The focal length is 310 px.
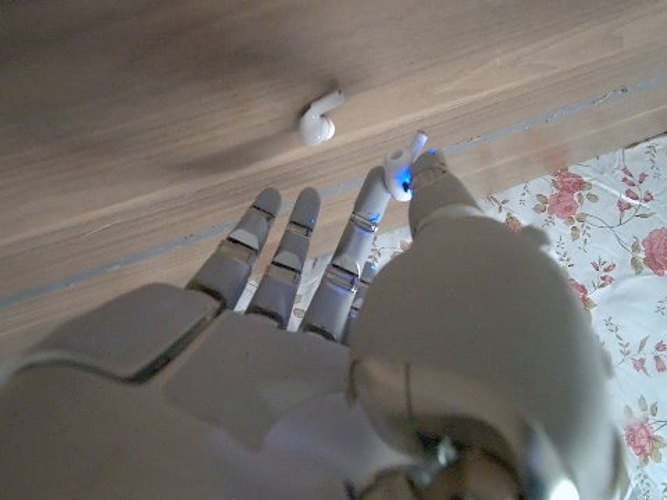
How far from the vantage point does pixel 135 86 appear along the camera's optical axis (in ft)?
0.42

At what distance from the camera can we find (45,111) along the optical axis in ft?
0.40

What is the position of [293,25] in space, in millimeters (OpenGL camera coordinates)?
(-15, 82, -126)

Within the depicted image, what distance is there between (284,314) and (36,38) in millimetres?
114

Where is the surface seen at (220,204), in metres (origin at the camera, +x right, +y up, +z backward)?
(-0.087, 0.032, -0.241)

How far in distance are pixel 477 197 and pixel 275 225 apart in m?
0.40

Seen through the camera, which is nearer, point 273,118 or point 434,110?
point 273,118

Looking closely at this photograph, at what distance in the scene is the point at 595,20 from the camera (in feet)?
0.63

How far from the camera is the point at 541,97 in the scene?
265 mm

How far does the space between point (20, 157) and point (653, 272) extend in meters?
0.85

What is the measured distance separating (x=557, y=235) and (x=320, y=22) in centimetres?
61.4

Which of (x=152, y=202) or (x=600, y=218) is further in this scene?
(x=600, y=218)

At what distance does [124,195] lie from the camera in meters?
0.19

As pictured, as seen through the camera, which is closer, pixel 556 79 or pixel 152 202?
pixel 152 202

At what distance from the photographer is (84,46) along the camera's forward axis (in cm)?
10.7

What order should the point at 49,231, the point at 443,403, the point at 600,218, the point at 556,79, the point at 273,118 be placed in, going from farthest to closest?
the point at 600,218
the point at 556,79
the point at 49,231
the point at 273,118
the point at 443,403

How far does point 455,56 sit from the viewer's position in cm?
17.6

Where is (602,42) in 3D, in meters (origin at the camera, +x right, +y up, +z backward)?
(0.189, 0.134, -0.216)

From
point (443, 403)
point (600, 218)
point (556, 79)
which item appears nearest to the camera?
point (443, 403)

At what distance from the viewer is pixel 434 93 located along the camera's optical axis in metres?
0.20

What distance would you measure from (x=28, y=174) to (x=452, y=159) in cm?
32.8

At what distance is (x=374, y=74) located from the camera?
16.7 cm

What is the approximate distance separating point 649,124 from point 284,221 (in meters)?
0.62
